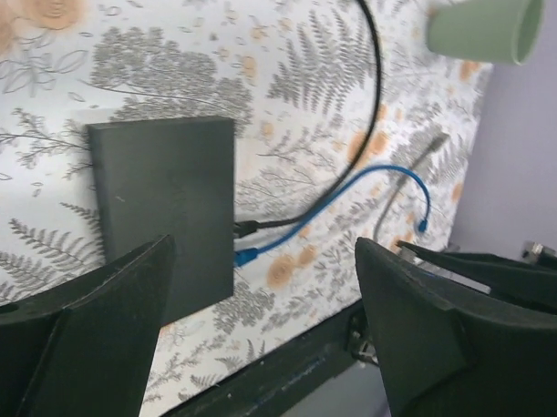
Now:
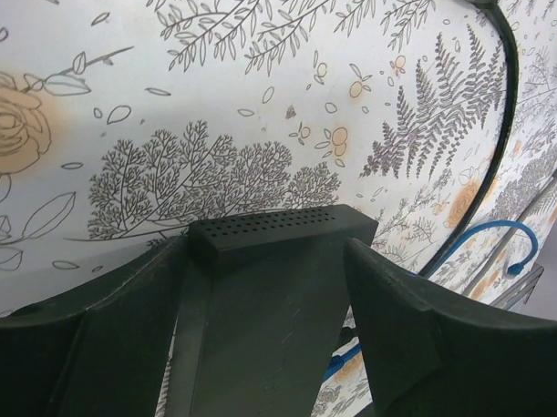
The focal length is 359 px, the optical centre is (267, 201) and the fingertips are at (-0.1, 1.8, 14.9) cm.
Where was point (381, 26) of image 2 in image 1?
out of view
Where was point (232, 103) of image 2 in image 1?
[176, 21]
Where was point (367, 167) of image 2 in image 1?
[272, 92]
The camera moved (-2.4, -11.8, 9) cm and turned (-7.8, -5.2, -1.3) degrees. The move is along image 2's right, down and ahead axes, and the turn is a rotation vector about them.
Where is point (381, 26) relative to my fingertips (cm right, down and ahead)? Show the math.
Same point in image 1: out of view, so can't triangulate
Depth ≈ 16.9 cm
Right of the camera = (x - centre x) * depth / focal length = (381 - 267) * 16.9 / 359 = 5.4 cm
Down from the camera = (y - centre y) * depth / focal length = (26 - 201) * 16.9 / 359 = -8.2 cm
From the fingertips = (right, down, depth) - fingertips = (5.4, -8.2, 16.9) - (-0.1, 1.8, 14.9) = (5.5, -10.0, 2.0) cm
Between the fingers? no
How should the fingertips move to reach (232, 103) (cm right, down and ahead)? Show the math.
Same point in image 1: (176, 21)
Lens distortion: small
Corrected for the turn = (176, 21) rotated by (7.8, 5.2, 1.3) degrees = (209, -43)
Parallax in y = -43 - 103 = -146 px
Pixels from centre = -43 - 201 = -244 px
Depth = (focal length * move down - pixels from centre * move ahead) / parallax = (359 * (-11.8) - (-244) * 9) / (-146) = (-4236.2 - (-2196)) / (-146) = -2040.2 / (-146) = 14.0 cm
Right of the camera = (x - centre x) * depth / focal length = (232 - 267) * 14.0 / 359 = -1.4 cm
Down from the camera = (y - centre y) * depth / focal length = (103 - 201) * 14.0 / 359 = -3.8 cm
From the fingertips = (right, down, depth) - fingertips = (-1.4, -3.8, 14.0) - (-0.1, 1.8, 14.9) = (-1.3, -5.6, -0.9) cm
Between the fingers? no
